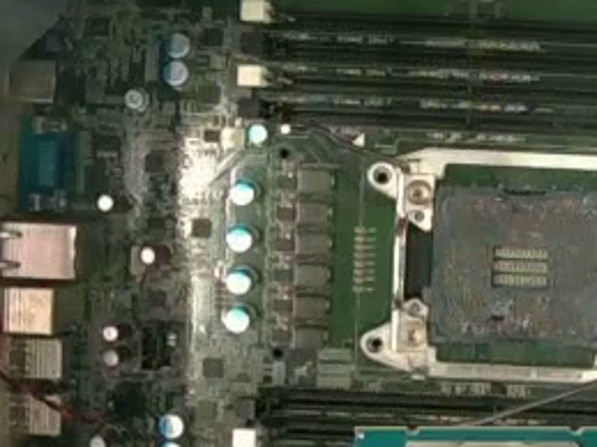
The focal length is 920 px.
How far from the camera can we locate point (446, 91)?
0.298 metres

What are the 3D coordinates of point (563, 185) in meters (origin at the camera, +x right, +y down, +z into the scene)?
(0.088, -0.013, 0.294)

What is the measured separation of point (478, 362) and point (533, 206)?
2.19 inches

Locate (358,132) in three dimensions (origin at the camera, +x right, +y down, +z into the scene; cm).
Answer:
(2.1, -3.0, 30.4)

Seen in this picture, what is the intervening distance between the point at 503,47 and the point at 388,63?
0.126 ft

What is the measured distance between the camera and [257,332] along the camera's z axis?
312 millimetres

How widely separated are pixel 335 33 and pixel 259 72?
0.032 meters

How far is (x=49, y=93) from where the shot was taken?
292 millimetres

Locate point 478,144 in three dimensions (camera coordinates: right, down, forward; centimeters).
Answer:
(6.0, -2.6, 29.8)

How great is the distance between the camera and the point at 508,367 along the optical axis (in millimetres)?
299

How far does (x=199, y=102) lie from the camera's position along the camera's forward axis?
0.311 m

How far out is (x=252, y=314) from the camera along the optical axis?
0.311m

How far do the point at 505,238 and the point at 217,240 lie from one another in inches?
3.77

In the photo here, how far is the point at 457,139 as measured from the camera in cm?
29.9

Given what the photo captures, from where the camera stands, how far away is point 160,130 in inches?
12.35

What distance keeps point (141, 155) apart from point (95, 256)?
37 millimetres

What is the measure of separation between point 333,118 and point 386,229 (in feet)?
0.133

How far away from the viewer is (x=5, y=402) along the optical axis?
304 millimetres
